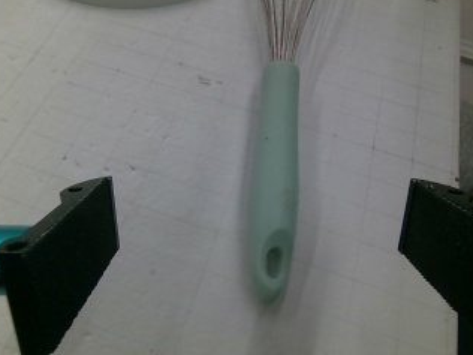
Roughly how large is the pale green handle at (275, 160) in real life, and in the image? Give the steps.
Actual size ≈ 13.0 cm
Opposite edges: (266, 303), (282, 62)
Size in the image = √((282 − 266)² + (303 − 62)²) = 242 px
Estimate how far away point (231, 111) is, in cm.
19.9
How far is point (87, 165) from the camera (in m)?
0.179
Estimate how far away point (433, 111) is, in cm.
20.8
